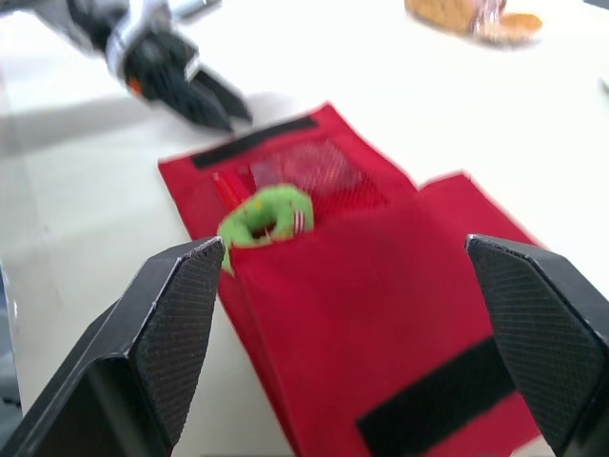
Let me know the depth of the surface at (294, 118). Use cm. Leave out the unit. 37.6
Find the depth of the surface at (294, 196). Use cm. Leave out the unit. 26.0
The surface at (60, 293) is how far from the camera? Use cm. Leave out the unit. 24.8
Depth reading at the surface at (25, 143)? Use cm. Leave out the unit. 35.1
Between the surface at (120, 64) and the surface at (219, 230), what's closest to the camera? surface at (219, 230)
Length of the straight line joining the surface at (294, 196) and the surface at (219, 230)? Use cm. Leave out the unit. 5.8
